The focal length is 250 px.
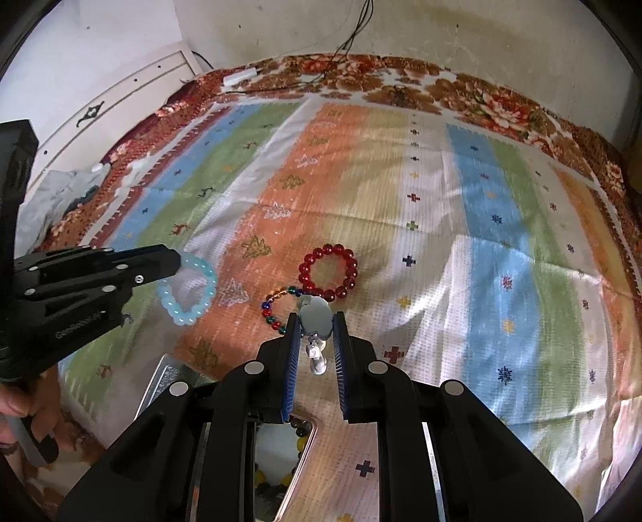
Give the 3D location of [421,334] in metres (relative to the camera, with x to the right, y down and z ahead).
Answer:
(0.105, 0.074, 0.233)

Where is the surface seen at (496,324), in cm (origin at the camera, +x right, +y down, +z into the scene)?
(20.4, 7.1, 22.7)

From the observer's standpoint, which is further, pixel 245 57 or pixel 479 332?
pixel 245 57

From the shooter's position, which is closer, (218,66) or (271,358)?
(271,358)

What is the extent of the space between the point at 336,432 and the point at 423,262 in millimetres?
211

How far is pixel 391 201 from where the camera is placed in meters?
0.339

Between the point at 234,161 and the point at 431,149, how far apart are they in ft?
1.270

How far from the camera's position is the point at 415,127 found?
1.547ft

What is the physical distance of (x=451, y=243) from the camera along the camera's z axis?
288 millimetres

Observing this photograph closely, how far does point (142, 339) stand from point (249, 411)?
0.273 metres

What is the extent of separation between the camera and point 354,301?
26.3 centimetres

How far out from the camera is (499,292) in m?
0.245

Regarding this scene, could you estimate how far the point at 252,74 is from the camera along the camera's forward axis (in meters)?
0.748

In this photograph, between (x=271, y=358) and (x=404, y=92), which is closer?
(x=271, y=358)

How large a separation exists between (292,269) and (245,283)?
59 mm

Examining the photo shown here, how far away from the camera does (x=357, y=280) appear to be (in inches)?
10.88

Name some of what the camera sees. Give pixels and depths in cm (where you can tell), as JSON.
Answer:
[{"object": "white bead bracelet", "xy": [316, 315]}, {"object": "metal lid", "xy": [161, 382], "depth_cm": 16.5}]

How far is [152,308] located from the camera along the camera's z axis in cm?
26.4
